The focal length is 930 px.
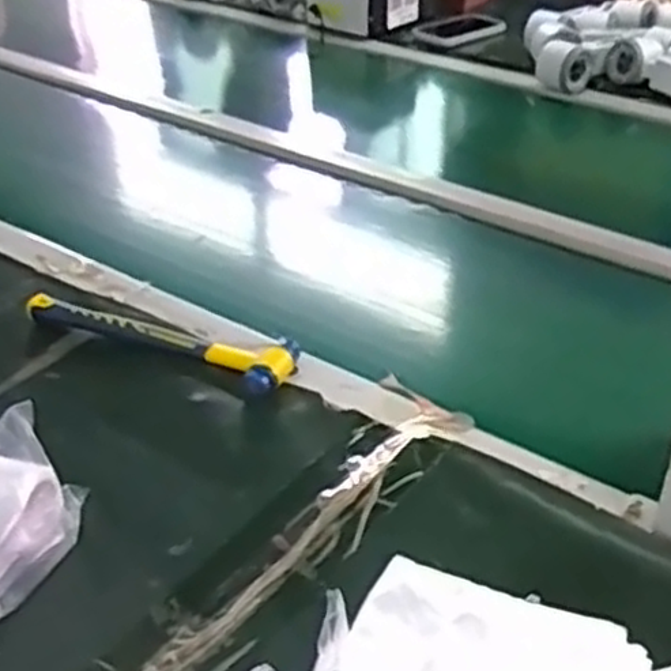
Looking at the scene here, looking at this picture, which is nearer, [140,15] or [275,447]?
[275,447]

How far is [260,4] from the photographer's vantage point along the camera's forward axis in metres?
1.533

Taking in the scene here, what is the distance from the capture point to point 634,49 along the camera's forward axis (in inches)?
48.53

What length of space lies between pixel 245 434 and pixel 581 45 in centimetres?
80.4

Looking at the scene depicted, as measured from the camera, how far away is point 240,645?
52.3 centimetres

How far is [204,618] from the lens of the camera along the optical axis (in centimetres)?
55.1

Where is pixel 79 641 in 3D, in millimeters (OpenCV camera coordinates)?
(-150, 179, 538)

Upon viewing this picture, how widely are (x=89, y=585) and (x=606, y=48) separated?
3.253ft

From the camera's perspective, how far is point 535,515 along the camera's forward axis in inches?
22.96

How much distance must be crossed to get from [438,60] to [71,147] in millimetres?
618

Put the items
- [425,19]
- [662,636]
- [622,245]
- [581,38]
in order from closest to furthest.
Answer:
[662,636]
[622,245]
[581,38]
[425,19]

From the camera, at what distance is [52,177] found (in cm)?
163.3

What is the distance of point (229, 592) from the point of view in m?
0.566

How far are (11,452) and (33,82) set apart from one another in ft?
3.290

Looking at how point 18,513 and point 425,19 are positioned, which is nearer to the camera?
point 18,513

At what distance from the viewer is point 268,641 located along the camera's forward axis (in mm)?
524

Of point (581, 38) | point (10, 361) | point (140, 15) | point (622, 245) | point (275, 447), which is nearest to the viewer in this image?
point (275, 447)

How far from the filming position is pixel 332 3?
141.9cm

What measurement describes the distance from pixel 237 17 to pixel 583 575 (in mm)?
1240

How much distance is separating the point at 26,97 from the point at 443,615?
4.078 feet

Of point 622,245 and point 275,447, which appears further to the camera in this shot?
point 622,245

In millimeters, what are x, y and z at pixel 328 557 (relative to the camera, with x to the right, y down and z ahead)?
(-4, 140, 577)

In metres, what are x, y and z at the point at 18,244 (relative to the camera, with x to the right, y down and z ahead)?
(-0.308, -0.087, 0.930)
